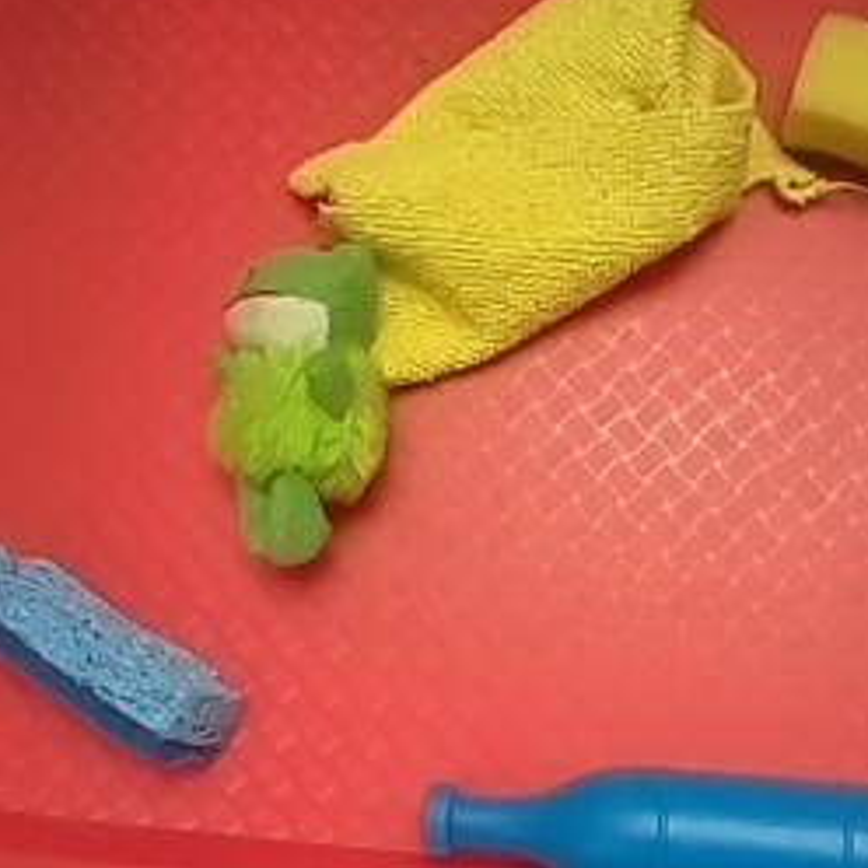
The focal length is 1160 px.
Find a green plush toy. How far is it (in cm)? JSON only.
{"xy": [299, 400], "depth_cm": 27.2}
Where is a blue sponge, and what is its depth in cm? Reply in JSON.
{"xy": [89, 649], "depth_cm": 27.9}
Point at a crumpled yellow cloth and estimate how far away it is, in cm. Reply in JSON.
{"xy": [537, 155], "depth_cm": 28.7}
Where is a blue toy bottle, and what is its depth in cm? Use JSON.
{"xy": [684, 841], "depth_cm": 26.2}
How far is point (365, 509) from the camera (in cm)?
29.9
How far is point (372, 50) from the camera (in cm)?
31.3
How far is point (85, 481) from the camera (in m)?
0.304
